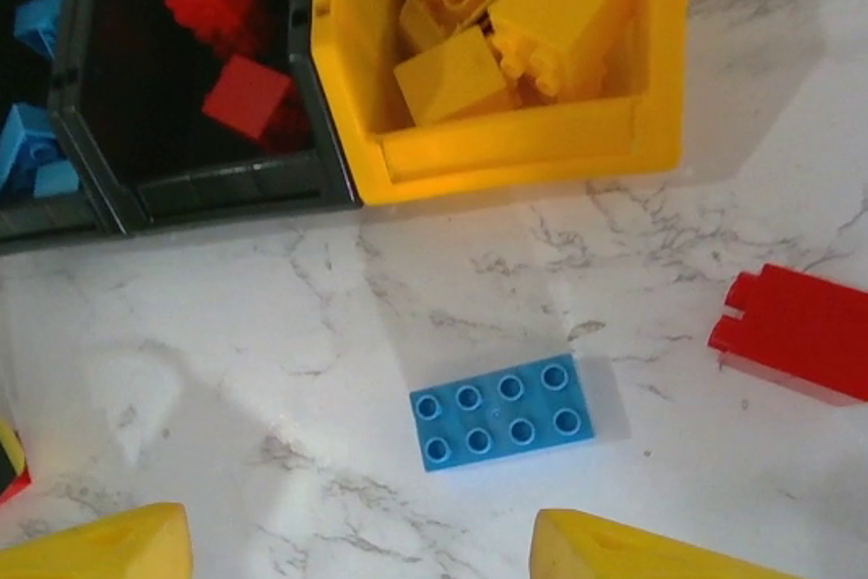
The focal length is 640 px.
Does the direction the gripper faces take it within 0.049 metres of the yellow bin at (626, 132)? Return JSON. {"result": false}
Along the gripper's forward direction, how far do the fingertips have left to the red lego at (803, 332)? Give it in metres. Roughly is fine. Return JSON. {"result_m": 0.10}
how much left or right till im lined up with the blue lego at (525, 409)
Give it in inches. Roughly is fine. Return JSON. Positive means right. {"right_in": 2}
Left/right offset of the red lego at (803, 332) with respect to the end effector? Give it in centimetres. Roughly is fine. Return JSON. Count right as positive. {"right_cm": 14}
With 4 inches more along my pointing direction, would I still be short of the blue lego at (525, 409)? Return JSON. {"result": true}
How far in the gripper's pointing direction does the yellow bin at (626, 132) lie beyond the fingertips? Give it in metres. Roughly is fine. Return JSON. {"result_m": 0.16}
